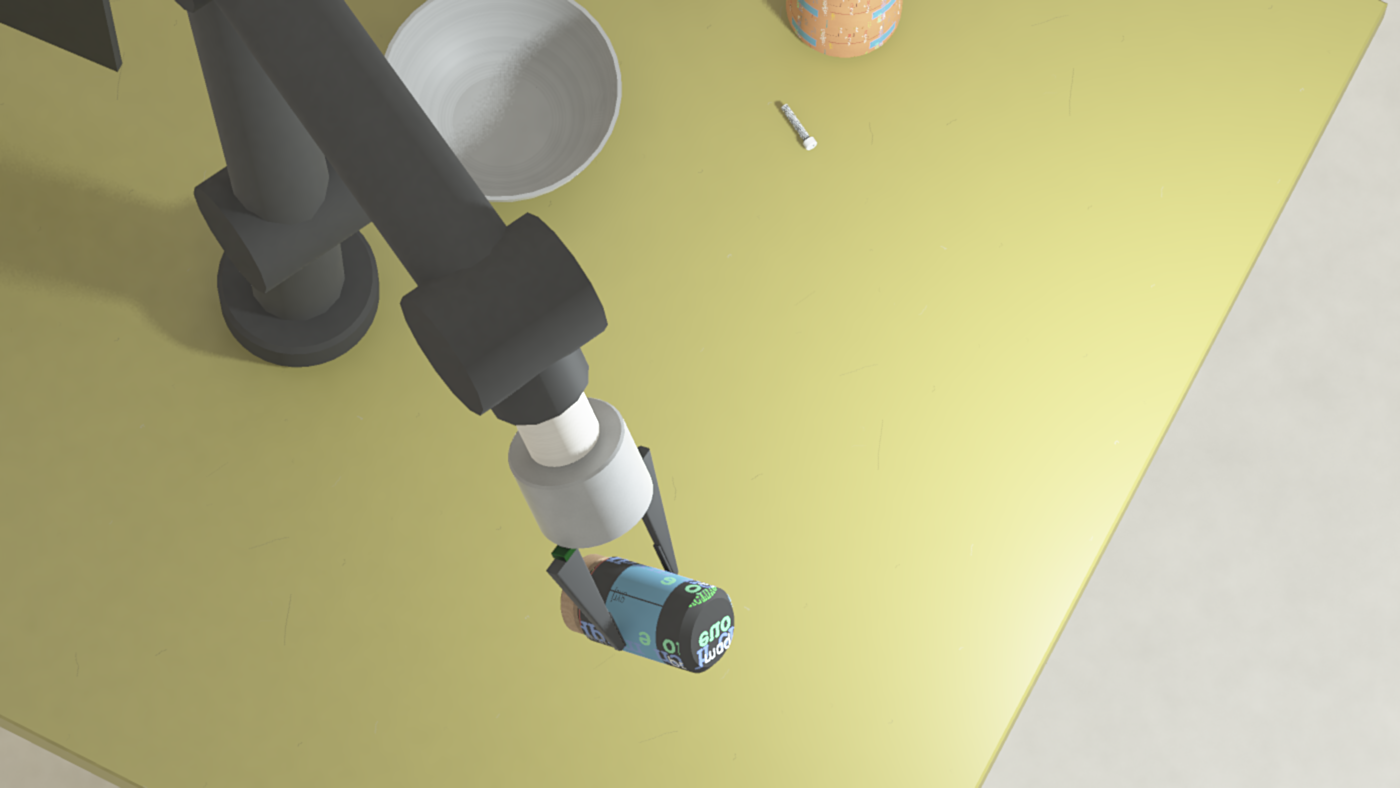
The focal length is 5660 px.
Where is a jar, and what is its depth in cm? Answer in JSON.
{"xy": [657, 613], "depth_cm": 384.4}
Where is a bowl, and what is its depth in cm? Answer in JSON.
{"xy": [512, 88], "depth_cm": 434.8}
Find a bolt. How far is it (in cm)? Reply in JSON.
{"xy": [799, 128], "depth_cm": 433.5}
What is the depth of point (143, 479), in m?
4.235
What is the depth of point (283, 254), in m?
4.085
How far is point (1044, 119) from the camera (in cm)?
434.7
